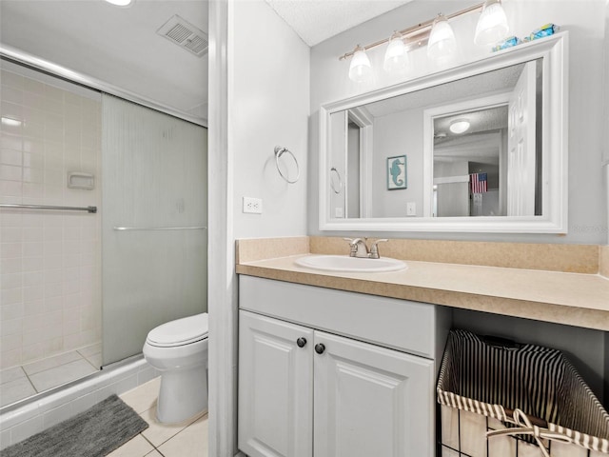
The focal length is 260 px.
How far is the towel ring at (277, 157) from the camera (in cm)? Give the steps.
Edges: (283, 146), (290, 184)
Actual span ≈ 21.1 cm
Span in the image = √((290 − 283)² + (184 − 146)²) = 39 px
Distance from the camera = focal length × actual span ÷ span in the image = 260 × 21.1 ÷ 39 = 140.7 cm
